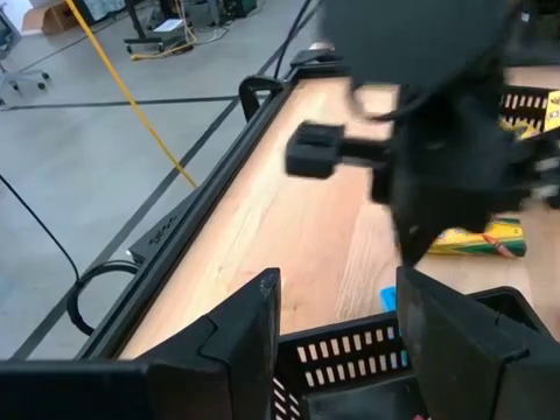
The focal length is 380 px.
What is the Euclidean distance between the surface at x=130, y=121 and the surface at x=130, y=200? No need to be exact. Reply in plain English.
Straight-line distance, the surface at x=130, y=121 to the surface at x=130, y=200: 4 feet.

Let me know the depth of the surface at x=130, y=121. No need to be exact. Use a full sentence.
As far as I can tell, the surface at x=130, y=121 is 10 feet from the camera.

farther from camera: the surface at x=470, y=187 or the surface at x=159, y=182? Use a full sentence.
As for the surface at x=470, y=187 and the surface at x=159, y=182, the farther away is the surface at x=159, y=182.

